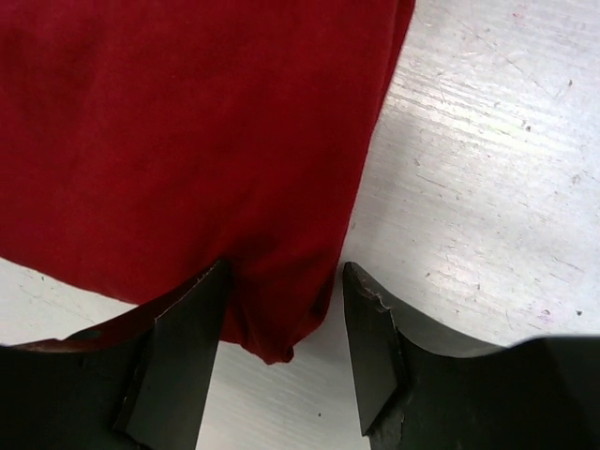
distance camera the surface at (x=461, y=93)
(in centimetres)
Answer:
12.7 cm
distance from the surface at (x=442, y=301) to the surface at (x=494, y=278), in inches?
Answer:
0.8 in
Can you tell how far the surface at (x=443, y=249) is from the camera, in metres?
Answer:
0.141 m
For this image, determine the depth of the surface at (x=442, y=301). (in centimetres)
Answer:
14.5 cm
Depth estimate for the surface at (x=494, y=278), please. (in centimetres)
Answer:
13.9 cm
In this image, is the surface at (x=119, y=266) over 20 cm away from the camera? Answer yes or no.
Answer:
No
